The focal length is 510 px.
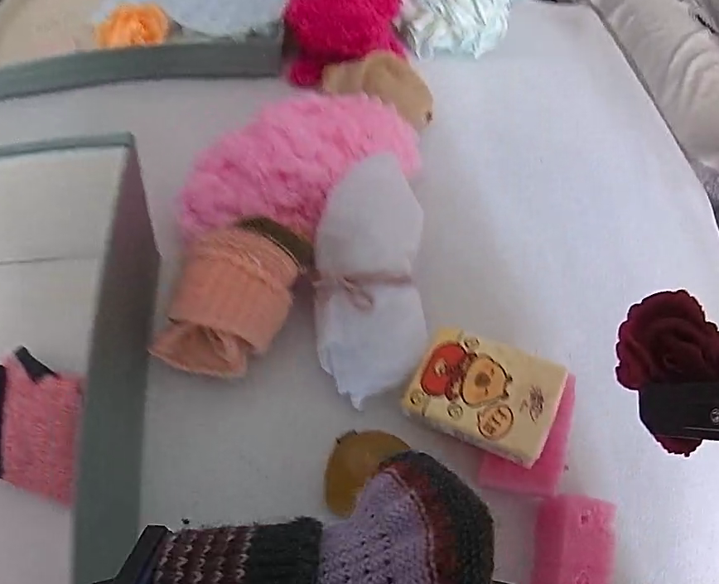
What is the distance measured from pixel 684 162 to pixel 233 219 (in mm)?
490

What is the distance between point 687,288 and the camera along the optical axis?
378mm

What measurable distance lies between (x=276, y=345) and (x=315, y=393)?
0.033 meters

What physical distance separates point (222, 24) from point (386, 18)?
0.136 meters

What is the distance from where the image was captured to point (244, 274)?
0.221m

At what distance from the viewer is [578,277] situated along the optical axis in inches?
13.63

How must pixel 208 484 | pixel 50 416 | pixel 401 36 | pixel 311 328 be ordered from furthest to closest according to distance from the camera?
pixel 401 36
pixel 311 328
pixel 208 484
pixel 50 416

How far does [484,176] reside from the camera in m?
0.372

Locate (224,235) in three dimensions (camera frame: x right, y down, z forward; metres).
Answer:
(-0.059, -0.026, 0.221)

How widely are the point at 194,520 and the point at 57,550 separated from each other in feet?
0.234

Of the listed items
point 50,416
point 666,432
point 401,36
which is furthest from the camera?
point 401,36

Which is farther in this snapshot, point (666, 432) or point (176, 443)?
point (176, 443)

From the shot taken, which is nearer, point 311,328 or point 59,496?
point 59,496

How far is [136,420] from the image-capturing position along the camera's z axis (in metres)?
0.215

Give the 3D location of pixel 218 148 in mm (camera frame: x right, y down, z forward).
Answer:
(-74, -80, 264)

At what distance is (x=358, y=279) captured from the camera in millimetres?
236

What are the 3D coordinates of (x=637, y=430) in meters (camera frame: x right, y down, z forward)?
(0.188, 0.081, 0.297)

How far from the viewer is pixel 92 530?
0.139m

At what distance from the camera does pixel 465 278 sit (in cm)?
31.8

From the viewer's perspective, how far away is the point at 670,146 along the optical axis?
481 millimetres

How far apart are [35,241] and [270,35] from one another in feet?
0.790

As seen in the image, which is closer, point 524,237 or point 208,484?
point 208,484

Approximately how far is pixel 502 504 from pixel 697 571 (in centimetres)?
17.5
